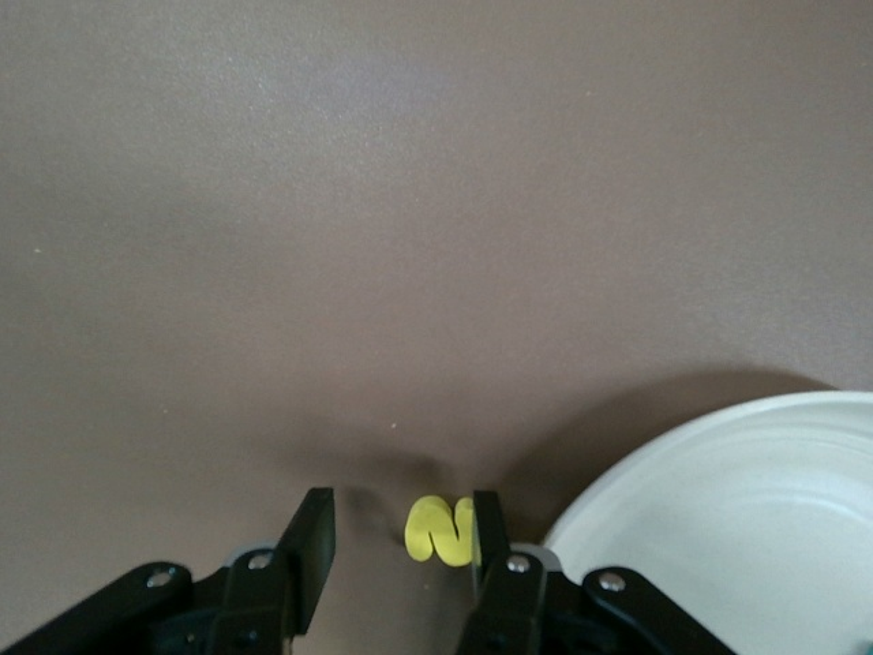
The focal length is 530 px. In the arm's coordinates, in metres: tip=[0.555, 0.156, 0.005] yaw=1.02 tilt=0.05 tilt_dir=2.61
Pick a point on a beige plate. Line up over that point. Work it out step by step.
Beige plate: pixel (764, 505)
Where the gripper would land: (406, 509)
Offset right in the image ≈ 0.117 m
Offset up in the image ≈ 0.000 m
Image right, in the arm's axes = (cos(yaw), sin(yaw)) = (cos(1.02), sin(1.02)) = (0.523, 0.852)
Image up, in the arm's axes = (-sin(yaw), cos(yaw)) = (-0.852, 0.523)
Move = offset right × image right + offset up × image up = 0.117 × (0.523, 0.852) + 0.000 × (-0.852, 0.523) = (0.061, 0.100) m
Goal = tip + move = (0.555, 0.156) + (0.061, 0.100) = (0.616, 0.256) m
Length of the move = √(0.061² + 0.100²) = 0.117 m
Lined up before the move (within 0.02 m)? 0.117 ≥ 0.02, so no
